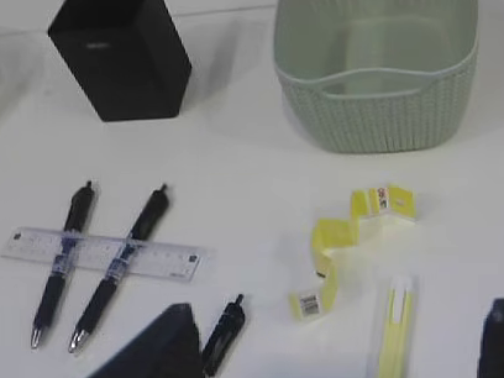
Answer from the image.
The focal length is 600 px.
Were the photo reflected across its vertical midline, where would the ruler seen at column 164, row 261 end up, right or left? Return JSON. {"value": "right"}
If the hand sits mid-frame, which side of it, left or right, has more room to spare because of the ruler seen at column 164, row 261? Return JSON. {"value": "right"}
